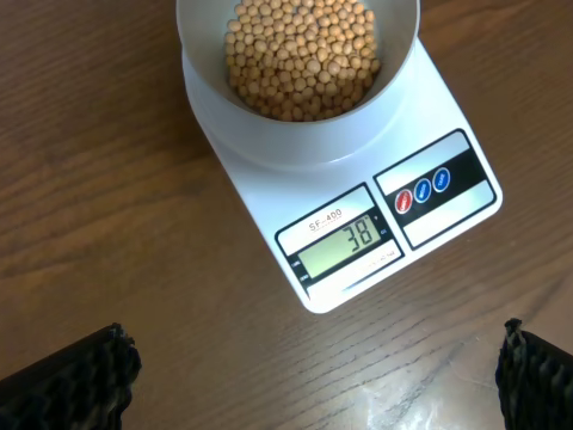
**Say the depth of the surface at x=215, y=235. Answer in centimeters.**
~27.2 cm

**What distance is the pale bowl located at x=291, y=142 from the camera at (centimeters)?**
~21.8 cm

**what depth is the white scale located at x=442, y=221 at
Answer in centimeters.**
~24.8 cm

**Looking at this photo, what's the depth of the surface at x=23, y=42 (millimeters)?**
~285 mm

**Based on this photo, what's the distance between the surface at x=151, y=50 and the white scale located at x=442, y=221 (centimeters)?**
~23.3 cm

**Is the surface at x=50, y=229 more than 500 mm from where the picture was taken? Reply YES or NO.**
NO

